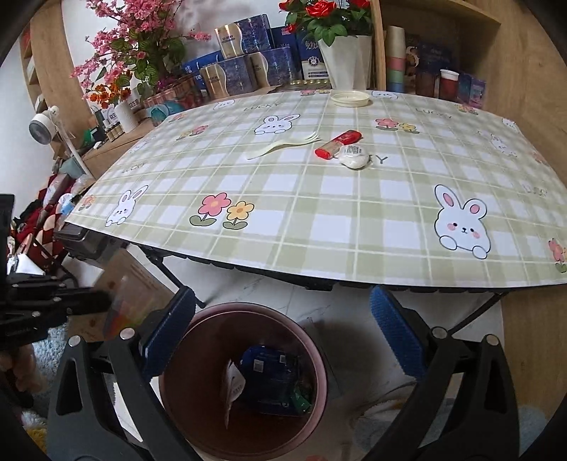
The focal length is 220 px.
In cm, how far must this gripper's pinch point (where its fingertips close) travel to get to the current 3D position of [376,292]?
5.4

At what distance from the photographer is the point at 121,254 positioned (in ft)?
0.46

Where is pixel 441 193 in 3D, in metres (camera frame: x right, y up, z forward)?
(0.178, 0.038, 0.198)

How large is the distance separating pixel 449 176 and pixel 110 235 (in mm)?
489

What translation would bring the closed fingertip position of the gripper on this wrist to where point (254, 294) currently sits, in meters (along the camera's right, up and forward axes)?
(-0.099, -0.187, 0.575)

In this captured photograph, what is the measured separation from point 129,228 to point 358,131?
1.253ft

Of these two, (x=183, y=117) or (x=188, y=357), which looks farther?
(x=183, y=117)

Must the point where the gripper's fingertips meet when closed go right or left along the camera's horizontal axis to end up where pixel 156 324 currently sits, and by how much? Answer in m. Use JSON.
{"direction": "left", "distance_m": 0.052}

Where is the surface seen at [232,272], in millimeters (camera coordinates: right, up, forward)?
(-188, -167, 775)

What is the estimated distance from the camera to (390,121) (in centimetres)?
33.2

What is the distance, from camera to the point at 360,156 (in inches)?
9.51

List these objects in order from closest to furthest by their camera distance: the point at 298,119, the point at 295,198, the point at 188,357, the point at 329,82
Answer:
the point at 295,198
the point at 188,357
the point at 298,119
the point at 329,82

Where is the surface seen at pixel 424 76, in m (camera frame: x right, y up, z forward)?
(0.446, 0.480, 0.462)

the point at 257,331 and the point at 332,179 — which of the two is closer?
the point at 332,179

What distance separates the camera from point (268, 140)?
1.104 feet

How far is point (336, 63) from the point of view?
0.49 meters

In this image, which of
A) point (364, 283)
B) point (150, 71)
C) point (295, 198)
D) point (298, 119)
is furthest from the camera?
point (150, 71)

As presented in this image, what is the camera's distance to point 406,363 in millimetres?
64

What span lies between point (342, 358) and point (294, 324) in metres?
0.35

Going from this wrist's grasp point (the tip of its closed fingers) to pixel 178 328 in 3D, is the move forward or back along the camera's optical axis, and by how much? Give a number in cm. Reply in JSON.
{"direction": "back", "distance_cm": 4.5}

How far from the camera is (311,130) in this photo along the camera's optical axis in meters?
0.34

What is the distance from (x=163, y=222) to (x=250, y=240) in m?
0.13

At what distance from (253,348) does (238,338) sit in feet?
0.13

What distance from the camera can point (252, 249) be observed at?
0.20 meters

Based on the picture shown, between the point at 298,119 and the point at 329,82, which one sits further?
the point at 329,82

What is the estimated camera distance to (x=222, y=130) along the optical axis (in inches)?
16.29

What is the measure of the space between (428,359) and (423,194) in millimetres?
198
